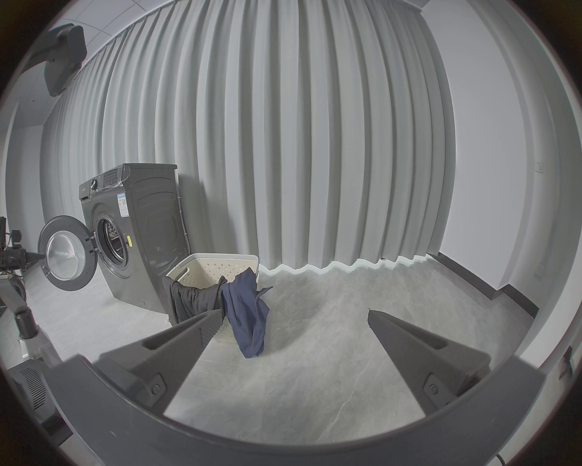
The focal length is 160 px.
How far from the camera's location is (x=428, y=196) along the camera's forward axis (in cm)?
103.1

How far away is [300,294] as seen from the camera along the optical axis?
38.51 inches

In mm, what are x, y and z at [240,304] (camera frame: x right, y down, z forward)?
(-168, 235, 477)

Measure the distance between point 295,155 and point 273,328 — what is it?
1.021m

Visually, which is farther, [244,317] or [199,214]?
[199,214]

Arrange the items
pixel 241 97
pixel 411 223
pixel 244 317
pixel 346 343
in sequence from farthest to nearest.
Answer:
pixel 411 223 → pixel 241 97 → pixel 346 343 → pixel 244 317

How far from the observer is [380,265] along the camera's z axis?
125.9 centimetres

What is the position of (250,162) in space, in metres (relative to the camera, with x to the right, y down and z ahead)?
(-0.281, -0.477, 0.997)

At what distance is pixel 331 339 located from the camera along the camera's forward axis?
64.9 cm

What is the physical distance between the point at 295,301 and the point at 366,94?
147.5cm

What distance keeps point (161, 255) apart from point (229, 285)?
0.576 meters

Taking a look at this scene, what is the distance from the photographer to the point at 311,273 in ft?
3.971

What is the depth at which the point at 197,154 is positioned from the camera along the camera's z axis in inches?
38.68

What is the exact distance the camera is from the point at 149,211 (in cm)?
63.8

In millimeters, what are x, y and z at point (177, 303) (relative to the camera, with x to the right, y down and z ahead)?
(-434, 271, 486)

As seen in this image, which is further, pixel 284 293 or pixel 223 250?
pixel 223 250

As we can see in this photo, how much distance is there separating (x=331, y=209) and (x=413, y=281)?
2.815 ft

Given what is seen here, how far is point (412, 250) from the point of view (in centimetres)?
122.0

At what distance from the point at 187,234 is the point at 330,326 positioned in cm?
114.2

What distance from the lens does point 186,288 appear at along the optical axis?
1.657ft

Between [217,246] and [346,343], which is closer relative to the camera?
[346,343]

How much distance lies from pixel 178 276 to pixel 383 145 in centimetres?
146.8

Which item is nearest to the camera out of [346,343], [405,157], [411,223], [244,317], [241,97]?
[244,317]
